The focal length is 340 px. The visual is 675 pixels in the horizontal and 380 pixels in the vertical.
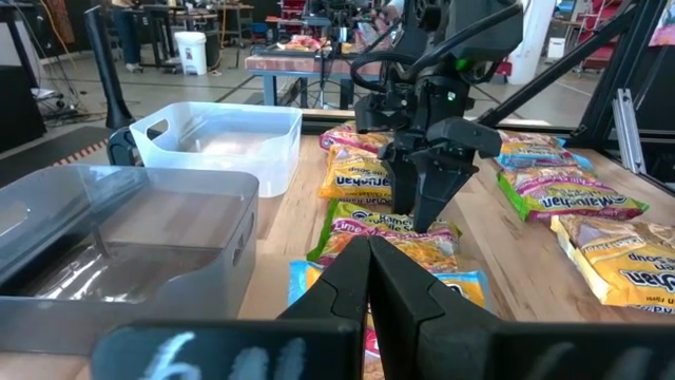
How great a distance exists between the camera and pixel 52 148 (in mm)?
2724

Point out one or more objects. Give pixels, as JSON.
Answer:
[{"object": "blue-edged packet", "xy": [458, 285]}]

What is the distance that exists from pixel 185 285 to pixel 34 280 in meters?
0.196

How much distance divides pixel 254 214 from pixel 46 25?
16.559ft

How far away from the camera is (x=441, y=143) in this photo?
0.312 m

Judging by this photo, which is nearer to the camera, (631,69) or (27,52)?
(631,69)

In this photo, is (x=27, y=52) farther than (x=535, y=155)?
Yes

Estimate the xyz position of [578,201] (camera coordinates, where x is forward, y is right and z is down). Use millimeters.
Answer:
(401, 282, 10)

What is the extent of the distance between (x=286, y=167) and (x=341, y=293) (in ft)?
1.221

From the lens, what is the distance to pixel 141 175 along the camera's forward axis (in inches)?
12.47

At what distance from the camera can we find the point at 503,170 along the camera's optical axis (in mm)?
492

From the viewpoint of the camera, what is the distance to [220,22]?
521.0cm

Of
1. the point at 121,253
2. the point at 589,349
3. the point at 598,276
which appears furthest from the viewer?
the point at 121,253

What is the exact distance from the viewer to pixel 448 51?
0.973 ft

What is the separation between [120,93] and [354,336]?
3921 millimetres

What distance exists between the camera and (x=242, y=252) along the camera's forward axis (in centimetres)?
26.3

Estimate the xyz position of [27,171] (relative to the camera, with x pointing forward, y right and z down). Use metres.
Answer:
(2.352, -2.170, -0.148)

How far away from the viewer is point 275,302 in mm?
281
